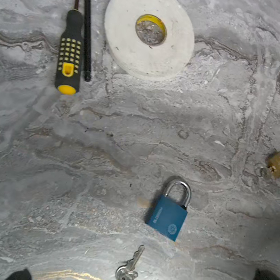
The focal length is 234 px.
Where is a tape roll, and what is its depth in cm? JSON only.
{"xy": [148, 31], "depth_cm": 30.3}
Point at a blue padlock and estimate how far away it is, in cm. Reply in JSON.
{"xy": [168, 214], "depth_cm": 25.4}
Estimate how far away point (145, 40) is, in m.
0.30
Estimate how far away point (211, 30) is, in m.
0.33
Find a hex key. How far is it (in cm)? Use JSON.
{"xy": [86, 20], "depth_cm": 27.6}
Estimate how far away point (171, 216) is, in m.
0.25
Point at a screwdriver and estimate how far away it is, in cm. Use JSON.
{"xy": [69, 53], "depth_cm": 24.4}
